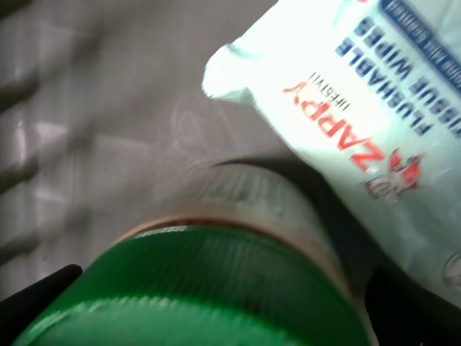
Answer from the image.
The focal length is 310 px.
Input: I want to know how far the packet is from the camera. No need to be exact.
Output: 8 centimetres
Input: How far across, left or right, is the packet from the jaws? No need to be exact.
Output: right 4 centimetres
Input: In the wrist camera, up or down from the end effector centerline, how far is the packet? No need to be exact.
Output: up 6 centimetres
